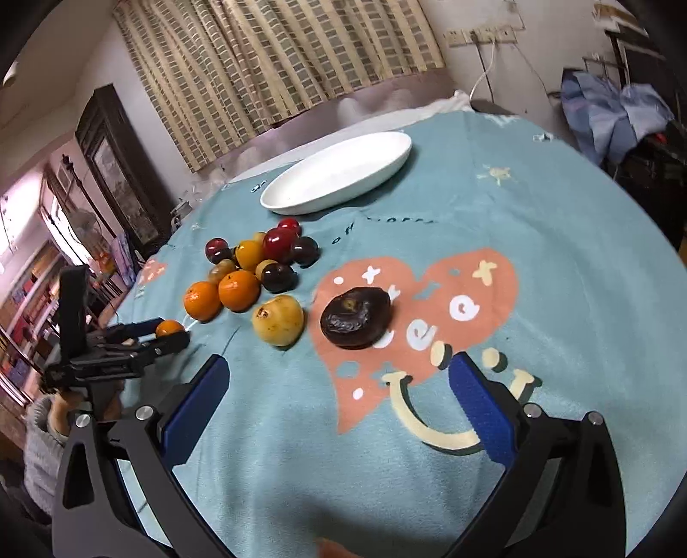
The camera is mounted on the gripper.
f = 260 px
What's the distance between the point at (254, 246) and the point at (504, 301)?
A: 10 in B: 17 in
A
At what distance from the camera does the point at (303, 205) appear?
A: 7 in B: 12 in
B
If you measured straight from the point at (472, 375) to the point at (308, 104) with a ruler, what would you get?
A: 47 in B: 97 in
A
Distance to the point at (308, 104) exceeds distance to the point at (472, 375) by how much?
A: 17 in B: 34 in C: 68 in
B
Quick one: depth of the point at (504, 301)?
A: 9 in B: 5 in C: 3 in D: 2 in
B
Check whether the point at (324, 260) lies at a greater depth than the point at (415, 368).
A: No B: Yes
B
